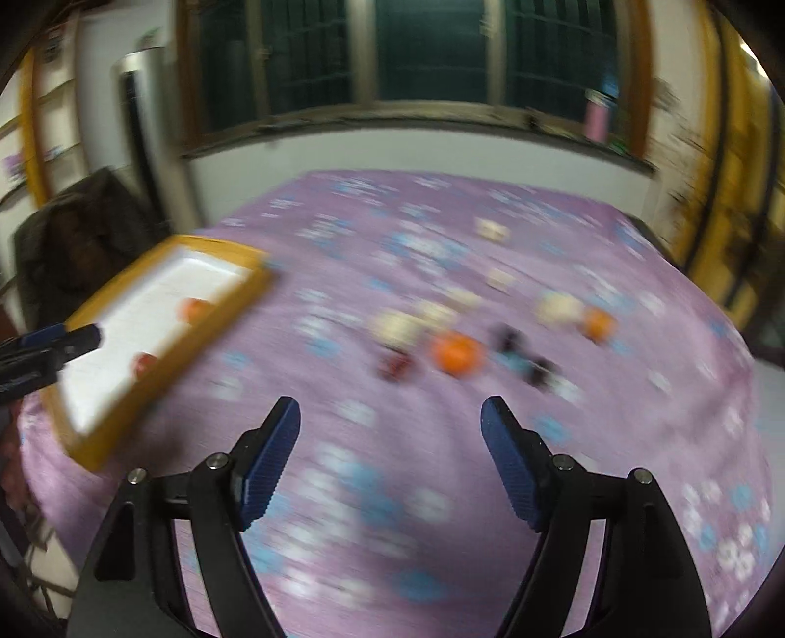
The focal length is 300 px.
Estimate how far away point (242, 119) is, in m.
1.339
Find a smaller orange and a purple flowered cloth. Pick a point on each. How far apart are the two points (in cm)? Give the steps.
Smaller orange: pixel (456, 353), depth ≈ 21.4 cm
Purple flowered cloth: pixel (391, 530), depth ≈ 14.3 cm
Difference in the image plane ≈ 10.7 cm
Depth difference = 21.4 - 14.3 = 7.1 cm
Distance = √(difference in the image plane² + depth difference²) = √(10.7² + 7.1²) = 12.8 cm
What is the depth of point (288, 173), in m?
1.381
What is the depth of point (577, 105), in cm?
88.9
